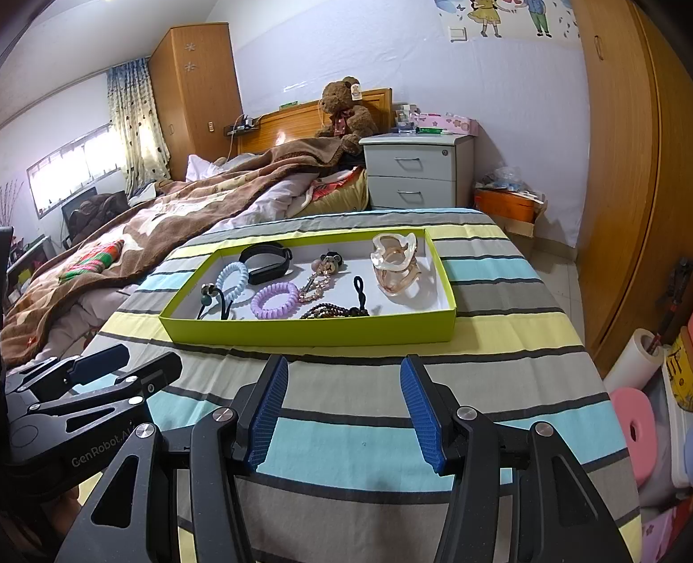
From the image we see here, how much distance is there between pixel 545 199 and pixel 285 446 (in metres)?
1.501

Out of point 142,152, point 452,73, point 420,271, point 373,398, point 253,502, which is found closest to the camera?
point 253,502

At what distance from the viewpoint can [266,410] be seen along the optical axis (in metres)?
0.083

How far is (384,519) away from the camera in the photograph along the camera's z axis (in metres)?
0.105

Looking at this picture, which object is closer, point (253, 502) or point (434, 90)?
point (253, 502)

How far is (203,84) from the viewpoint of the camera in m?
1.620

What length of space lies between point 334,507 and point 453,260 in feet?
0.926

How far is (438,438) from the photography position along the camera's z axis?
0.222 feet

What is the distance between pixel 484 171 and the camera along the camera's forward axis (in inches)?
47.38

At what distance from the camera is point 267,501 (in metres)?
0.118

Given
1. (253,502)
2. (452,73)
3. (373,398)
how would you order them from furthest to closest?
1. (452,73)
2. (373,398)
3. (253,502)

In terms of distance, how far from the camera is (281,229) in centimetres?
46.1

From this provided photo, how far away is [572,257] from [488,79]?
1014 mm

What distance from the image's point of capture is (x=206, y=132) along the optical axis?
71.76 inches

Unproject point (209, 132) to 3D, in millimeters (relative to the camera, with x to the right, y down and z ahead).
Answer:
(-1138, -1259, 1848)

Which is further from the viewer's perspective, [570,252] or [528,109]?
[570,252]

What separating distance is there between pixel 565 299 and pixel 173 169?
3.192 m

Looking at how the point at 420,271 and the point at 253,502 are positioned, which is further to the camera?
the point at 420,271

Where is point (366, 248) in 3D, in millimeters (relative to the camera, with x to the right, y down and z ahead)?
(24, -40, 334)

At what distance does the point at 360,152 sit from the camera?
45.05 inches

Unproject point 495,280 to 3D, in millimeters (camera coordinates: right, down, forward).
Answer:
(161, -2, 266)

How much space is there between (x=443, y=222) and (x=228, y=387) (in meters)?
0.368

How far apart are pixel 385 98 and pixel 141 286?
1428mm
